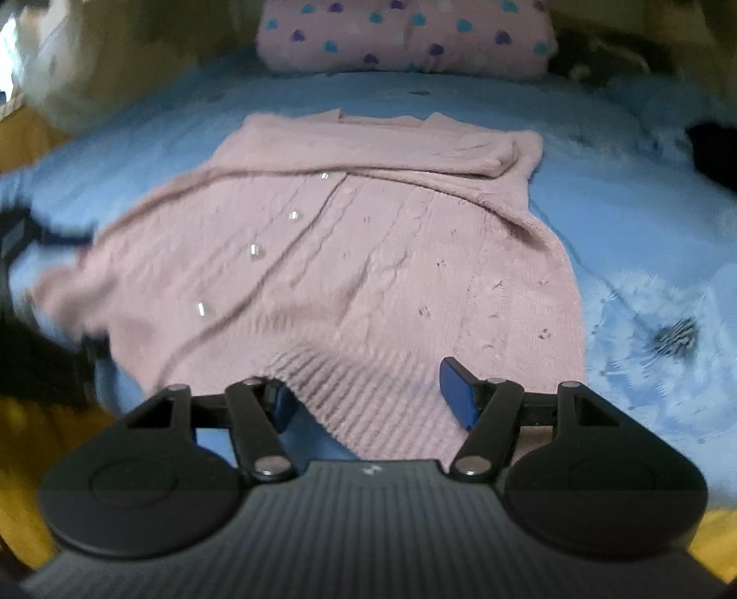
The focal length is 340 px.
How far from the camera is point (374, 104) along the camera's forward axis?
0.583 metres

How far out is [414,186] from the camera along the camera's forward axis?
1.014ft

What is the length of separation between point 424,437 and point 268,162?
0.337 meters

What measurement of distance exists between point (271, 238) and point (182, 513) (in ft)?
0.776

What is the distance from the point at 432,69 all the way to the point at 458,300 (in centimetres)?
85.6

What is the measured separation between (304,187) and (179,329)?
192 mm

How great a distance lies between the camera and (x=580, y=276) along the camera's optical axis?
0.216 metres

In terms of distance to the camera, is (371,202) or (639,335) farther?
(371,202)

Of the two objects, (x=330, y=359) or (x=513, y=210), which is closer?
(x=330, y=359)

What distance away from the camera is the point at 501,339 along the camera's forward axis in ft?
0.559

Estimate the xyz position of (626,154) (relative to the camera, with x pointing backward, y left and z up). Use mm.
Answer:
(-390, -388, 202)

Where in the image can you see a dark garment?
(713, 152)

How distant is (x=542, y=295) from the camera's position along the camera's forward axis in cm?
18.9

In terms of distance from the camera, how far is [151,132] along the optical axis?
2.145ft

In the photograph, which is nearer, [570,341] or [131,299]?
[570,341]

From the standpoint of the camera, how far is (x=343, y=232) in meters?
0.259

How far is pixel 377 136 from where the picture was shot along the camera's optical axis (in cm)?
37.6

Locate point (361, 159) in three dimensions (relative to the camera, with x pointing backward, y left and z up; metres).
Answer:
(-0.337, 0.013, 0.131)
